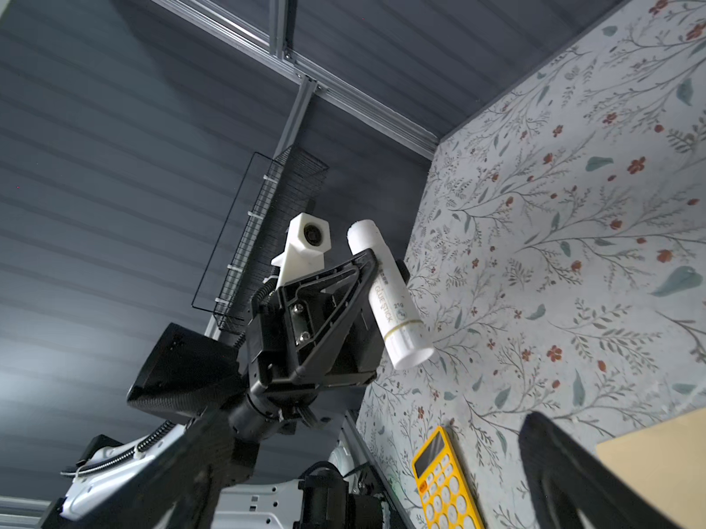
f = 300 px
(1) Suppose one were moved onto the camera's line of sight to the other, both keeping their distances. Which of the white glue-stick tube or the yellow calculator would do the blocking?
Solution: The white glue-stick tube.
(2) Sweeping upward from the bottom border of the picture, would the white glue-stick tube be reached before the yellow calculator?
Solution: No.
